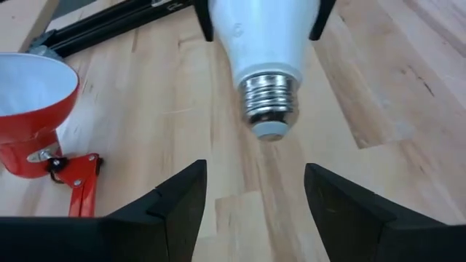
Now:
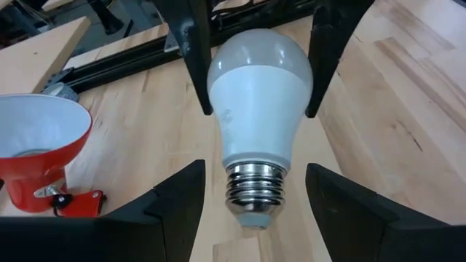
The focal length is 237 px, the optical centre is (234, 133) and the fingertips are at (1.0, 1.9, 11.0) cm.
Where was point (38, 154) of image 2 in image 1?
[24, 113]
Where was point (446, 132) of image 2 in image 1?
[460, 74]
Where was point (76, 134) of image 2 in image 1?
[64, 93]
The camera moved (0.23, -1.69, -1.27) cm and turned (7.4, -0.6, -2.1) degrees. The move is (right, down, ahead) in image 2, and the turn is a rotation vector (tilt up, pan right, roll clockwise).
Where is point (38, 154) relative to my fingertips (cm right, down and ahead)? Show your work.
Same point in image 1: (24, 113)
Lens distortion: small
Without the rotation = (24, 113) rotated by (-7.4, 0.6, 2.1) degrees = (30, 136)
Disparity in y = 136 - 154 = -18 px
Pixels from centre = 136 - 133 = 3 px
Depth = (focal length · move down - pixels from centre · move ahead) / disparity = (237 · (-1.69) - 3 · (-1.27)) / (-18) = (-400.53 - (-3.81)) / (-18) = -396.72 / (-18) = 22.0 cm
Right of the camera ≈ -18.5 cm
Down from the camera ≈ 2.0 cm
Offset = (right, down, depth) - fingertips = (-18.5, 2.0, 22.0) - (1.0, 1.9, 11.0) = (-19.5, 0.1, 11.0) cm
Would the fingertips close on that exact spot? no
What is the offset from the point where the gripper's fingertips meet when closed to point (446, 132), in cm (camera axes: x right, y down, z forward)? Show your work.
Same point in image 1: (460, 74)
Lens distortion: small
Without the rotation = (460, 74) rotated by (-7.4, 0.6, 2.1) degrees = (461, 113)
Disparity in y = 113 - 132 = -19 px
Pixels from centre = 113 - 133 = -20 px
Depth = (focal length · move down - pixels from centre · move ahead) / disparity = (237 · (-1.69) - (-20) · (-1.27)) / (-19) = (-400.53 - 25.4) / (-19) = -425.93 / (-19) = 22.4 cm
Right of the camera ≈ 20.3 cm
Down from the camera ≈ -0.1 cm
Offset = (right, down, depth) - fingertips = (20.3, -0.1, 22.4) - (1.0, 1.9, 11.0) = (19.3, -2.0, 11.4) cm
Would the fingertips close on that exact spot? no
